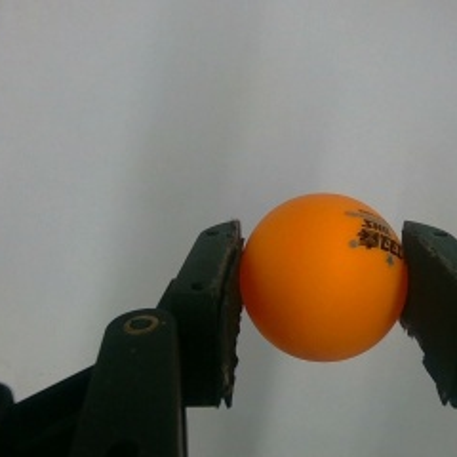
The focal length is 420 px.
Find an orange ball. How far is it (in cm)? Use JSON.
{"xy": [322, 265], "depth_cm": 7.5}
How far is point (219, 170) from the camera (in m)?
0.253
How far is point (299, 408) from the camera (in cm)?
22.9
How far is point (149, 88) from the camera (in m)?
0.268
